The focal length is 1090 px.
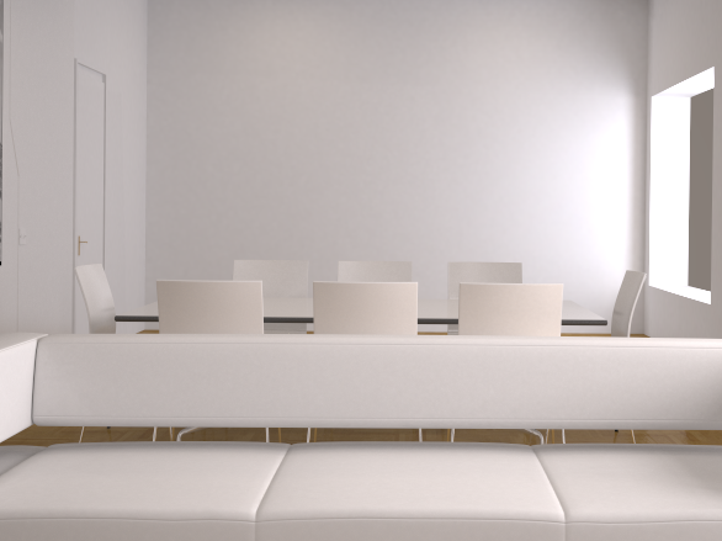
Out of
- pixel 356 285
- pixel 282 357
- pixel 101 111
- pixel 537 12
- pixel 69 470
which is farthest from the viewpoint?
pixel 537 12

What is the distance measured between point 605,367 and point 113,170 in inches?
303

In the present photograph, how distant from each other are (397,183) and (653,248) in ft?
8.93

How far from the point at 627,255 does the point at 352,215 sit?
114 inches

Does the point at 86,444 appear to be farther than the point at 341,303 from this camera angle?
No

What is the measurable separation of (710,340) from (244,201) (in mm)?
8450

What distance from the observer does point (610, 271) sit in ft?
36.9

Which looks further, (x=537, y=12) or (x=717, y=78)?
(x=537, y=12)

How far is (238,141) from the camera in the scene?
37.3 feet

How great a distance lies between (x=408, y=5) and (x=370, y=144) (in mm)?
1496

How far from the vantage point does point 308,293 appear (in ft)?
37.5

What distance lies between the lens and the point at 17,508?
2.73 metres

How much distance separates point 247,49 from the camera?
1132 cm

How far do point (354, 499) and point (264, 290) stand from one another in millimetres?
4300

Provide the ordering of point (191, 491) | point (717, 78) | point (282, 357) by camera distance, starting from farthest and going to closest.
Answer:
point (717, 78), point (282, 357), point (191, 491)

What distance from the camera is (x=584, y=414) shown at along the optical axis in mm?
3252

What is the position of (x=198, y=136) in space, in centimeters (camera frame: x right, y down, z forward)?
(-167, -139, 1139)

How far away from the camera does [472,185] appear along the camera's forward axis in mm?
11281

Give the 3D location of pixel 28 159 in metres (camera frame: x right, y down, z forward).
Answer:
(-2.23, -0.75, 7.54)

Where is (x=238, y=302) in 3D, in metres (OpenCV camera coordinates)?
(-0.55, 0.14, 4.99)

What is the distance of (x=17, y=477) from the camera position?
303 cm

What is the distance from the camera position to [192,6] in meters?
11.3
